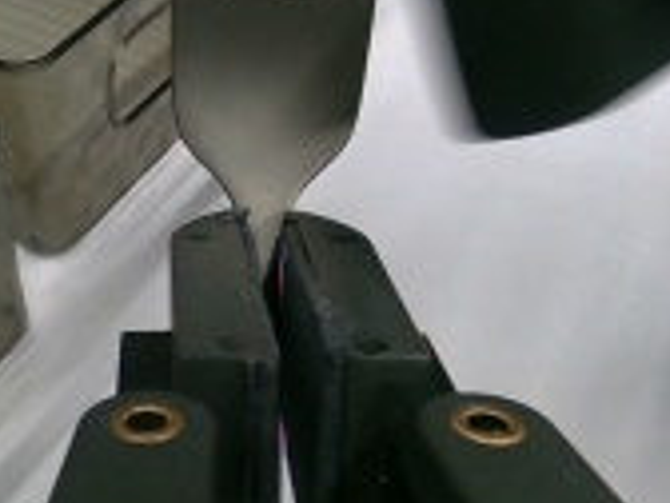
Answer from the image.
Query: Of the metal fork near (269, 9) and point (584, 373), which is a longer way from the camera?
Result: Point (584, 373)
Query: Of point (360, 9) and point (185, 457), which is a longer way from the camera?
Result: Point (360, 9)
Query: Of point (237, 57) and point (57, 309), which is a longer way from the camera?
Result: Point (57, 309)
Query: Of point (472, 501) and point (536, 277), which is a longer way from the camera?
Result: Point (536, 277)
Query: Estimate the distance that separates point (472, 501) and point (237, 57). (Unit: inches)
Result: Approximately 2.2 inches
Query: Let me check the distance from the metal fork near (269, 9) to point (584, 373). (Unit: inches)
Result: Approximately 8.0 inches
